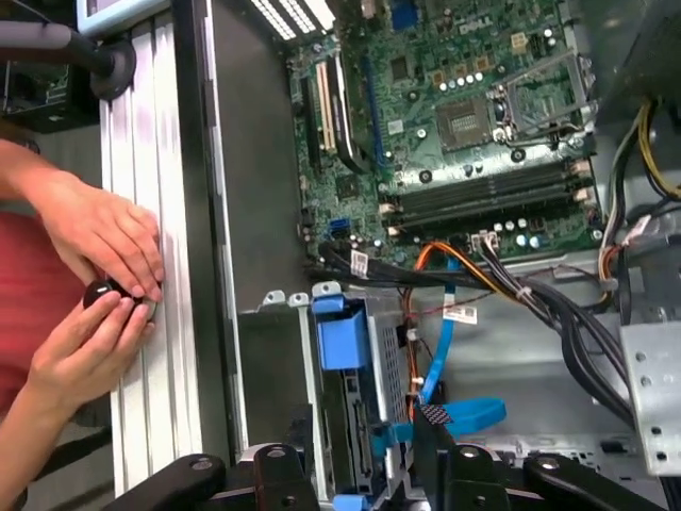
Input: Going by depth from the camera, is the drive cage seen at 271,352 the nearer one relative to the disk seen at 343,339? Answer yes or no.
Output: No
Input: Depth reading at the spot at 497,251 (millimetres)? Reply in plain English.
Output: Depth: 337 mm.
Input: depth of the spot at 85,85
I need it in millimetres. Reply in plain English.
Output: The spot at 85,85 sits about 1757 mm away.
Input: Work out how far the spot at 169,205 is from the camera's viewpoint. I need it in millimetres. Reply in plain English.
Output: 500 mm, roughly.
